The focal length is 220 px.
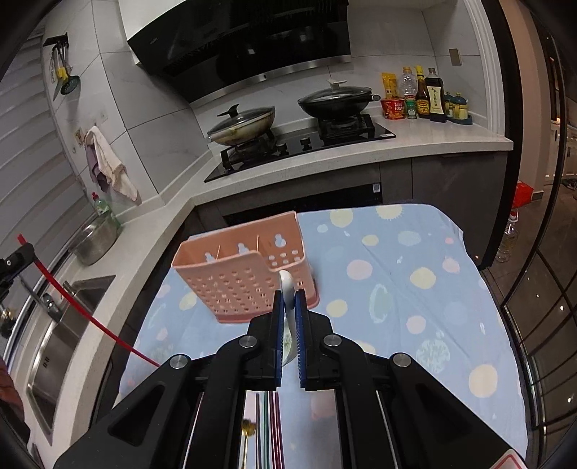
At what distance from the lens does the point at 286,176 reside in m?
0.70

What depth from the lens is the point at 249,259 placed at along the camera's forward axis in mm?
270

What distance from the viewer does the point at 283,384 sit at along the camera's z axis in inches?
10.21

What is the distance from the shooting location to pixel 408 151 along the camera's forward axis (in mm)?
605

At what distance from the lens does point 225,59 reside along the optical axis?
0.76m

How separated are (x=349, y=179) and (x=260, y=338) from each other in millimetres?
701

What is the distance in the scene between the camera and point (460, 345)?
21.6cm

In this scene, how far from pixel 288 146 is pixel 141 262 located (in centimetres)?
70.5

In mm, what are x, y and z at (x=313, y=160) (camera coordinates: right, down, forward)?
(75, -265, 684)

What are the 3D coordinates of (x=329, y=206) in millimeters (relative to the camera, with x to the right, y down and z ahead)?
(140, -127, 780)

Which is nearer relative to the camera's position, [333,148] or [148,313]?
[148,313]

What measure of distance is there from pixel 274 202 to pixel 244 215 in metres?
0.13

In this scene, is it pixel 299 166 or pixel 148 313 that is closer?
pixel 148 313

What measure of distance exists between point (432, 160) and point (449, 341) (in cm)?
63.4

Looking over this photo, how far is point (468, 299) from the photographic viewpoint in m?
0.26

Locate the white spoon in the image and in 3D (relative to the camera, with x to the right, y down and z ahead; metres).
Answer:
[286, 288], at (-0.002, 0.025, 0.120)

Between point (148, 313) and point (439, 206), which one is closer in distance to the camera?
point (148, 313)

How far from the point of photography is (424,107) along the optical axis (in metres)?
0.78
